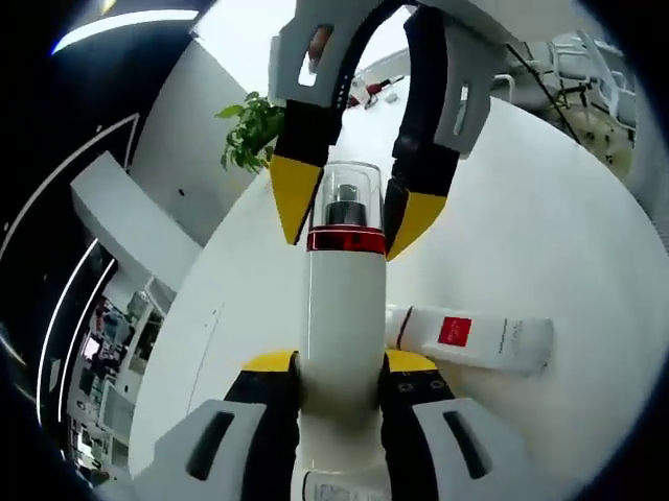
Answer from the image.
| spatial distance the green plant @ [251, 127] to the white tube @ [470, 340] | 30 in. |
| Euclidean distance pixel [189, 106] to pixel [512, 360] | 122 in. |
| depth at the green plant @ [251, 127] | 24 in. |
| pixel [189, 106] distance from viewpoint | 70 in. |
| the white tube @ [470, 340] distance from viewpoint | 4 in. |
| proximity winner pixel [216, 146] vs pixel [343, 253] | Pixel [343, 253]. |
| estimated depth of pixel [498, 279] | 5 in. |
